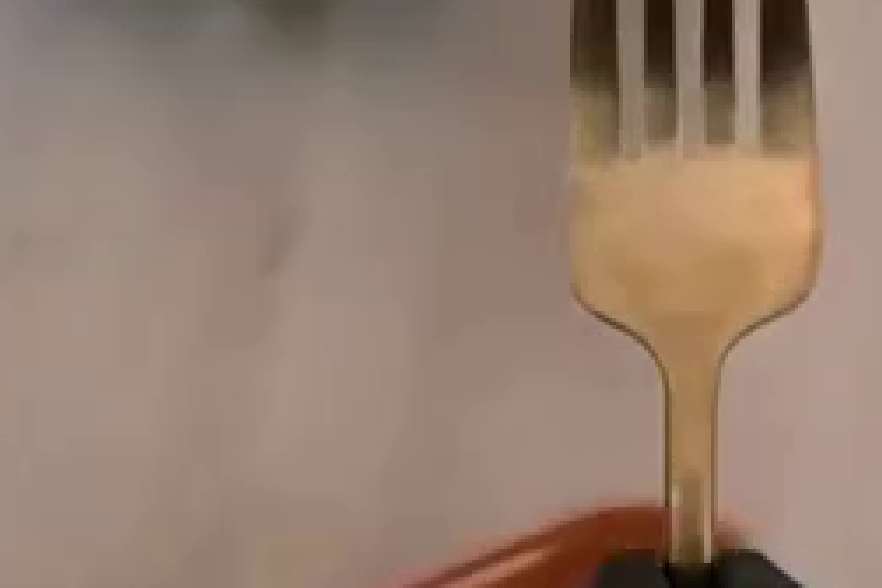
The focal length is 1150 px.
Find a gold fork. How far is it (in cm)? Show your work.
Pixel: (691, 208)
Opposite edges: (575, 190), (813, 190)
Apparent size = 813 - 575 = 238 px
Physical size ≈ 2.1 cm
Depth = focal length * physical size / apparent size = 1150 * 2.1 / 238 = 10.1 cm
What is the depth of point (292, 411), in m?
0.367
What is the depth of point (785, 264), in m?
0.100
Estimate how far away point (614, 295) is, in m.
0.102
